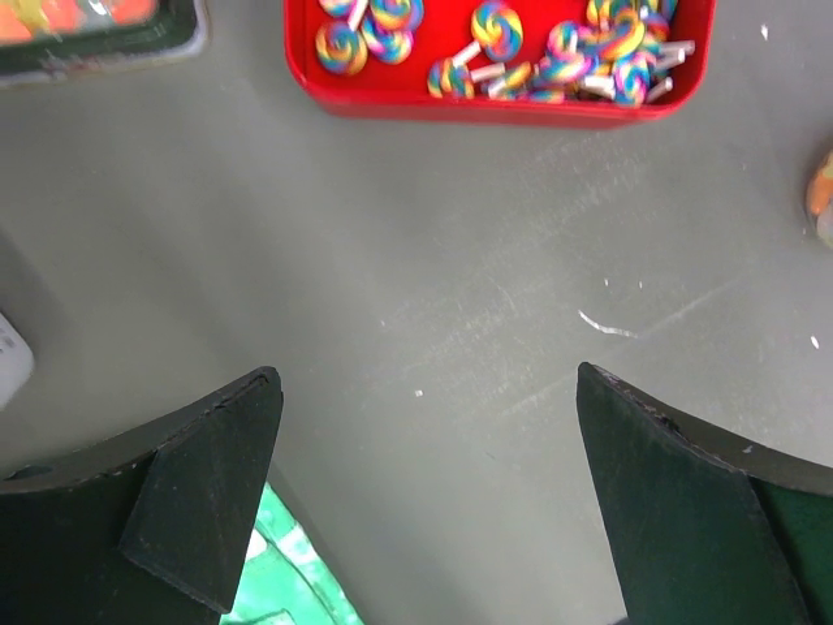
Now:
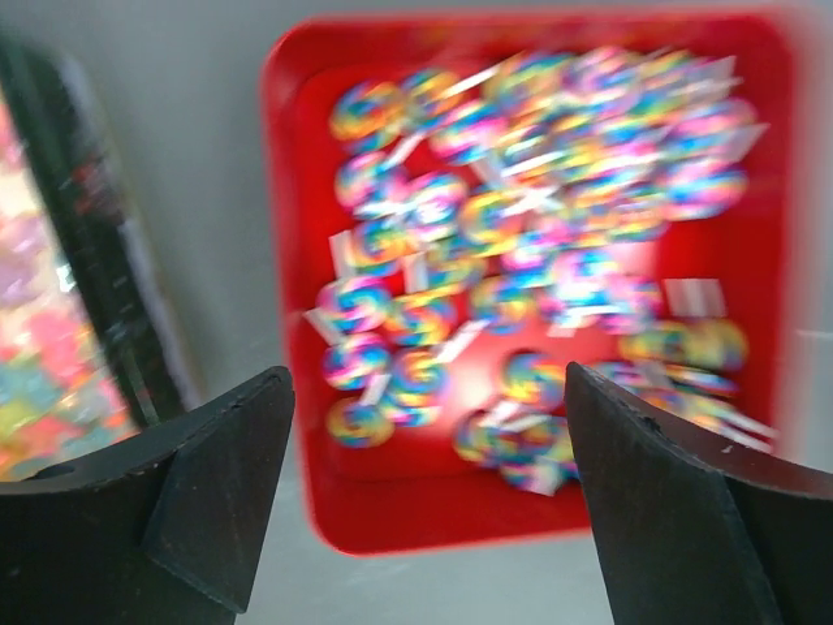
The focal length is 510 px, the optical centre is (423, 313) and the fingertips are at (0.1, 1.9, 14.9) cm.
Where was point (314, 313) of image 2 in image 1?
out of view
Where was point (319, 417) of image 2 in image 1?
[305, 35]
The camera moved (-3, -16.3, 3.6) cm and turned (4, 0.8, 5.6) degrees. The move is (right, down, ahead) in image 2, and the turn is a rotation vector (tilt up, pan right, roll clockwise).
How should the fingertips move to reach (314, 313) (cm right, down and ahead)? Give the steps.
Same point in image 1: out of view, so can't triangulate
Depth by eye ≈ 22.0 cm
Right of the camera = (x - centre x) · depth / focal length = (314 - 423) · 22.0 / 510 = -4.7 cm
Down from the camera = (y - centre y) · depth / focal length = (313 - 313) · 22.0 / 510 = 0.0 cm
From the fingertips = (right, down, depth) - fingertips = (-4.7, 0.0, 22.0) - (0.1, 1.9, 14.9) = (-4.8, -1.9, 7.1) cm
Is that point where the fingertips would close? no
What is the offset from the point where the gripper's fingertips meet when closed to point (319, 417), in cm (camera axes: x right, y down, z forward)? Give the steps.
Same point in image 1: (305, 35)
Lens distortion: small
Corrected for the turn = (305, 35) rotated by (-4, -0.8, -5.6) degrees = (277, 91)
Parallax in y = 91 - 417 = -326 px
Pixels from centre = 91 - 313 = -222 px
Depth = (focal length · move down - pixels from centre · move ahead) / parallax = (510 · (-16.3) - (-222) · 3.6) / (-326) = (-8313 - (-799.2)) / (-326) = -7513.8 / (-326) = 23.0 cm
Right of the camera = (x - centre x) · depth / focal length = (319 - 423) · 23.0 / 510 = -4.7 cm
Down from the camera = (y - centre y) · depth / focal length = (417 - 313) · 23.0 / 510 = 4.7 cm
From the fingertips = (right, down, depth) - fingertips = (-4.7, 4.7, 23.0) - (0.1, 1.9, 14.9) = (-4.8, 2.8, 8.1) cm
Is that point where the fingertips would close? no
